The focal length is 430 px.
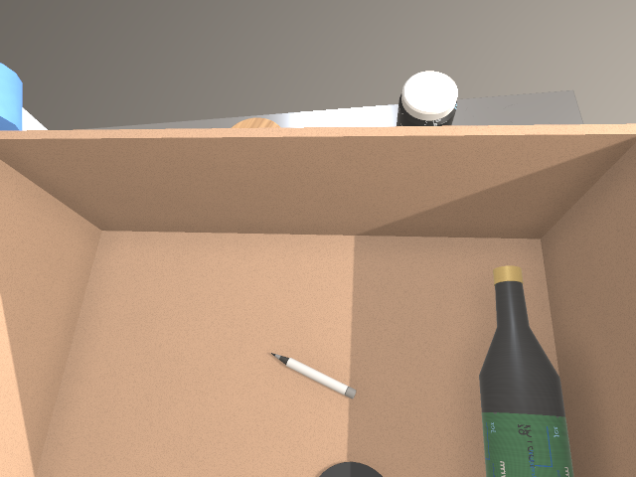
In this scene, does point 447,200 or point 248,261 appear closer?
point 447,200

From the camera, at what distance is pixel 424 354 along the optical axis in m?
0.50

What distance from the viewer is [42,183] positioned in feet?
1.57

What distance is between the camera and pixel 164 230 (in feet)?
1.93

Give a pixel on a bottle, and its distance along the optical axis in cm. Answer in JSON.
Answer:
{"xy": [521, 394], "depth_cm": 40.5}

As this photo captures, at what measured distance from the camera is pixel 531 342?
1.425 ft

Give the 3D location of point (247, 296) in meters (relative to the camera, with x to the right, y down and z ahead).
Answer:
(-0.088, 0.073, 0.546)

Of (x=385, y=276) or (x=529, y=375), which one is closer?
(x=529, y=375)

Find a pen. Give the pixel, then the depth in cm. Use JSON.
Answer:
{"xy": [317, 376], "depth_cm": 49.1}

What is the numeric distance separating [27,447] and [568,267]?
0.62 m

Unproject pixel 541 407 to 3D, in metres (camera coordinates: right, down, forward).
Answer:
(0.205, 0.156, 0.398)

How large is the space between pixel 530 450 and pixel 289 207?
1.099ft

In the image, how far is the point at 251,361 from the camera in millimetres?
515

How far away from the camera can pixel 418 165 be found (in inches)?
15.66

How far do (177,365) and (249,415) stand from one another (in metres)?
0.11

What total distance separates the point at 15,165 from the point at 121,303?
0.20m

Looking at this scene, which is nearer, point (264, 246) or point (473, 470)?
point (473, 470)

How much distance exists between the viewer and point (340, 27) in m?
1.82

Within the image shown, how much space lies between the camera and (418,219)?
1.655ft
